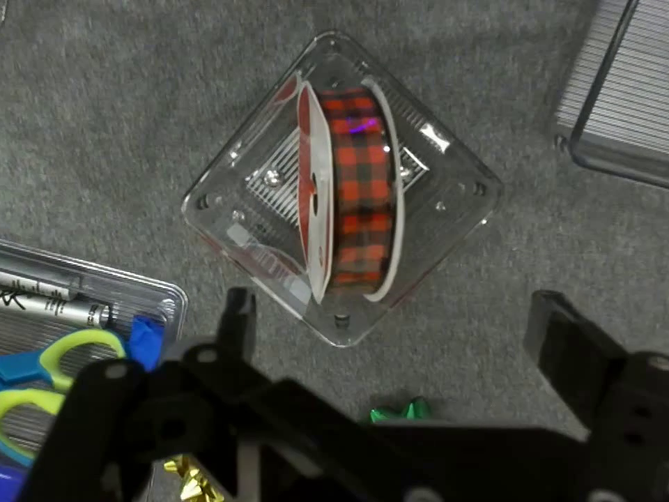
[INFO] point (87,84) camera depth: 11in
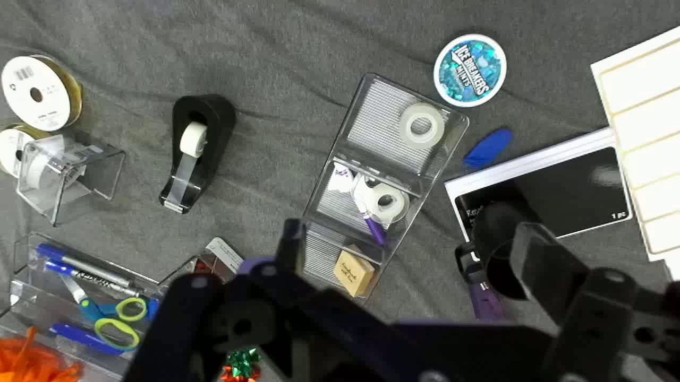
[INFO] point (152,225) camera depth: 24in
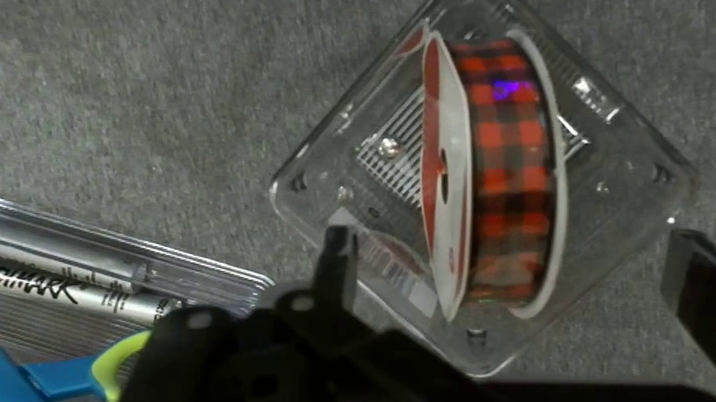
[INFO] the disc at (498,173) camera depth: 6in
